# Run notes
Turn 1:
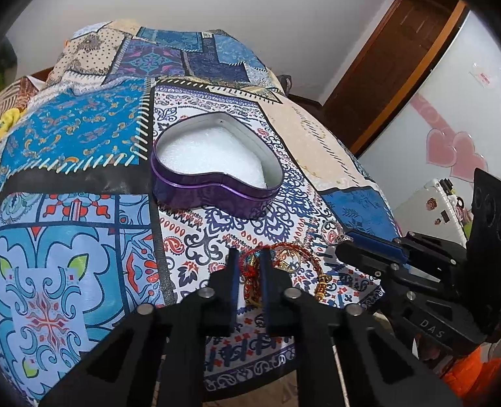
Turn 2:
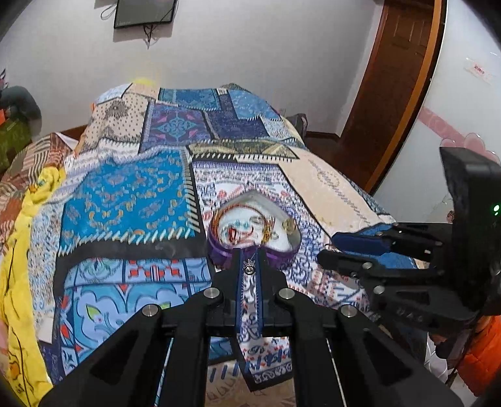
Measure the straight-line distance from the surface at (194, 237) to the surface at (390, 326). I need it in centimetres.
About 21.6cm apart.
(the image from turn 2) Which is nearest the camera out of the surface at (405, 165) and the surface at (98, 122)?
The surface at (98, 122).
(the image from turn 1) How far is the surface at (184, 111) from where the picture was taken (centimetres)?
Depth: 20.9cm.
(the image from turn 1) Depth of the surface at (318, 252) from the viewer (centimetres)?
About 15.9cm.
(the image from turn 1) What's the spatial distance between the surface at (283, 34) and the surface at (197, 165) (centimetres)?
They're about 175.1cm apart.
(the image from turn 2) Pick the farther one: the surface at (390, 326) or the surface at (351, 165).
The farther one is the surface at (351, 165).
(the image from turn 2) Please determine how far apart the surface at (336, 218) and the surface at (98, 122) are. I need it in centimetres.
Straight line: 69.3cm.
